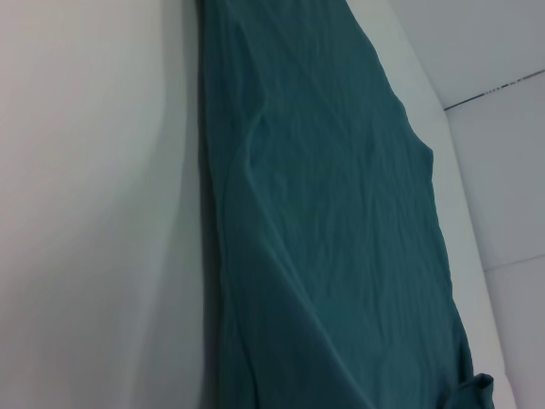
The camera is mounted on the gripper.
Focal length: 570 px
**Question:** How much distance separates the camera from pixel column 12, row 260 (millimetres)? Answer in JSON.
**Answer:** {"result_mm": 174}

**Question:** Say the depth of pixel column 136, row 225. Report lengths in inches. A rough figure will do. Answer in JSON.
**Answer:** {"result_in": 9}

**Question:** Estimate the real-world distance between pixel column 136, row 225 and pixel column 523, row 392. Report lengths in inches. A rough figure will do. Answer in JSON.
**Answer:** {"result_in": 32}

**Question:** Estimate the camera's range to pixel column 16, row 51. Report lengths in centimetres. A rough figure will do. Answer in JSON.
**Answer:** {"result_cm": 20}

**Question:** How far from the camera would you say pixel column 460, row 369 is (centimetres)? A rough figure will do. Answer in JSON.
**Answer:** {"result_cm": 60}

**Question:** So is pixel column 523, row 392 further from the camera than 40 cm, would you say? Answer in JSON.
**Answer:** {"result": true}

